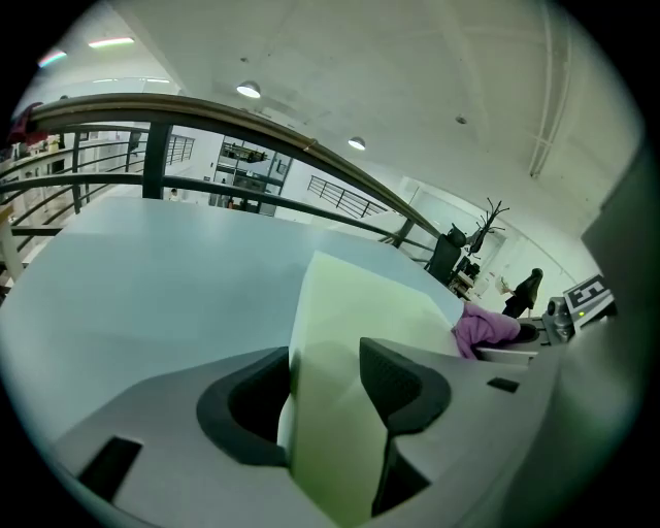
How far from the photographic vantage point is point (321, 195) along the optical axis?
575.8 centimetres

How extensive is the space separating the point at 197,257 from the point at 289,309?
0.474ft

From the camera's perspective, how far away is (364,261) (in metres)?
0.423

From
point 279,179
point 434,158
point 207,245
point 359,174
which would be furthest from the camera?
point 279,179

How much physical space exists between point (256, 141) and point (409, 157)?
4591mm

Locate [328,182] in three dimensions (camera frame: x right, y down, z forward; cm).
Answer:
(-7.7, -318.7, 562.1)

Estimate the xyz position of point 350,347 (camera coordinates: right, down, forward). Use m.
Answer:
(0.016, 0.069, 0.120)

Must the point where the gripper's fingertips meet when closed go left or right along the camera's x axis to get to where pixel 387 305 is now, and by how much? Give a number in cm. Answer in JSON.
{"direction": "right", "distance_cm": 5.6}

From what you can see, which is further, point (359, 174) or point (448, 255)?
point (448, 255)

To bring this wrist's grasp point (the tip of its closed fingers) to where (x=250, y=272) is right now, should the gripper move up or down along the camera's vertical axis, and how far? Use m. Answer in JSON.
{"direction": "up", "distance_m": 0.042}

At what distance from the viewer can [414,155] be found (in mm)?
3307

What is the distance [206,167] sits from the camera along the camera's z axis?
406.6cm

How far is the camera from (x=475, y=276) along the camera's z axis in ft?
8.116

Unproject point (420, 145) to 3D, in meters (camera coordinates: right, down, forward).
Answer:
(2.260, -2.990, 3.054)

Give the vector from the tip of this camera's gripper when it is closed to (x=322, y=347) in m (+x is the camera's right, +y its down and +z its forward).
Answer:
(-0.014, 0.012, 0.006)

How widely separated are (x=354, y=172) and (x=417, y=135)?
4253 millimetres

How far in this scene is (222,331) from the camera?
12.0cm

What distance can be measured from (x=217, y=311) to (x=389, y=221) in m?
2.875

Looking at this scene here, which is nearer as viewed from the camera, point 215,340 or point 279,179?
point 215,340

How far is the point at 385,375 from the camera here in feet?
0.238

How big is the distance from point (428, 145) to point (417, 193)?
5.529 feet

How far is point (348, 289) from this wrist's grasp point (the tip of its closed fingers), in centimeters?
6.4

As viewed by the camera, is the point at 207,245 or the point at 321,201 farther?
the point at 321,201

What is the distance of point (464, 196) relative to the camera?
9.284 feet

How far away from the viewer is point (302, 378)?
0.097 meters

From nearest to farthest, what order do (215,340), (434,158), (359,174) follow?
(215,340), (359,174), (434,158)
